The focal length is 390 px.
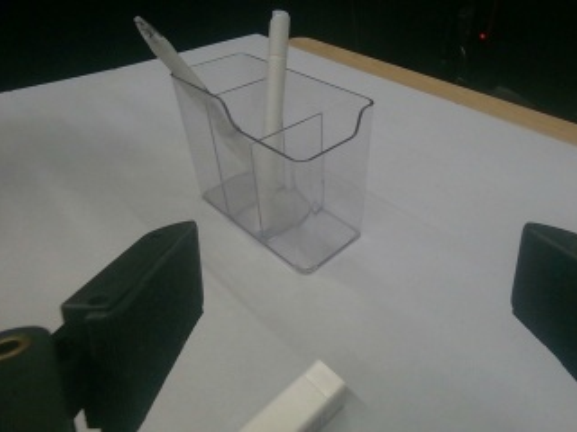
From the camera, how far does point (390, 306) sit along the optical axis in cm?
23.2

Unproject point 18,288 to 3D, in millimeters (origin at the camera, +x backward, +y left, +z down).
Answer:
(-258, 170, 46)

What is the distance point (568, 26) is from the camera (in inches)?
61.87

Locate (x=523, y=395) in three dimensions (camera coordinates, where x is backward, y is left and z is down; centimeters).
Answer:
(-18.6, -11.7, 8.9)

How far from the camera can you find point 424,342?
21.1cm

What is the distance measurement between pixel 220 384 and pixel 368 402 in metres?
0.074

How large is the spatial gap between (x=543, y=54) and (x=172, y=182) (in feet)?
6.479

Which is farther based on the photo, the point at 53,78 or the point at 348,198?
the point at 53,78

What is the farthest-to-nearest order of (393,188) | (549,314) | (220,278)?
(393,188) > (220,278) > (549,314)

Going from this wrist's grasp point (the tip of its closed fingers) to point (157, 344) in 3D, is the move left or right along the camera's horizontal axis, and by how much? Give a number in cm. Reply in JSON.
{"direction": "left", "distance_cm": 4.2}

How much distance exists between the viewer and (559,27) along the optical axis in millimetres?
1601

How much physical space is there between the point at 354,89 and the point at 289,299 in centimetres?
33.9

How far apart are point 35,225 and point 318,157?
9.17 inches

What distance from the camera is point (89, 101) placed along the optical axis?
481 millimetres

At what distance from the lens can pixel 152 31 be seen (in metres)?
0.239

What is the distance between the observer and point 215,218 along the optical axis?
30.3cm

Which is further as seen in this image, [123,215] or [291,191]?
[123,215]

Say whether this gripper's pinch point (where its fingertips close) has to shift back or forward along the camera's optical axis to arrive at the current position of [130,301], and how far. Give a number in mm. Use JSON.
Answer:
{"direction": "back", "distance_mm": 44}

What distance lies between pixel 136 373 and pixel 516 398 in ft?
0.626

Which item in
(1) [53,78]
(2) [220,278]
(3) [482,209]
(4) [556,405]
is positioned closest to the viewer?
(4) [556,405]

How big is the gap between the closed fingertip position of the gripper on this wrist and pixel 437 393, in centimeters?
12.7

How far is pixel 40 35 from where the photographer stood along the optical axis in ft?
1.985

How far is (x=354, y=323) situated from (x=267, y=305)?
5.3cm

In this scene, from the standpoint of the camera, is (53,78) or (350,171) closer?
(350,171)

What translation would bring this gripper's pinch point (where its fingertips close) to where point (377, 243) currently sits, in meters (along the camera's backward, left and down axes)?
(-0.163, -0.047, 0.013)

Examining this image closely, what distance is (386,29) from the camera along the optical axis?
5.195 feet

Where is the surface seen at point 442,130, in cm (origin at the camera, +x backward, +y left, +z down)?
(-40.0, -16.2, -9.0)
